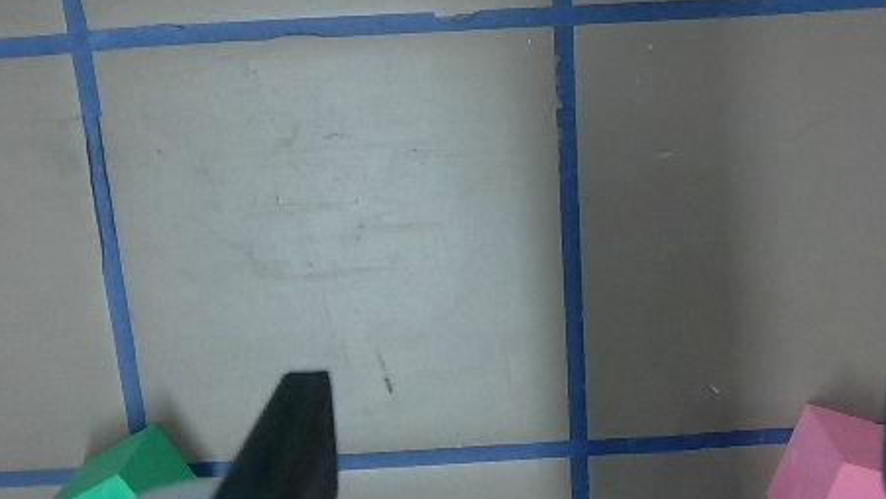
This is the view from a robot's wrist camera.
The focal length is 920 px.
Q1. Which side of the green cube at (118, 486) is the inner side, facing the pink cube at (845, 496), in the image, right or left?
A1. right

Q2. In the camera image, the green cube at (118, 486) is present on which side of the pink cube at (845, 496): right or left?
A2. left

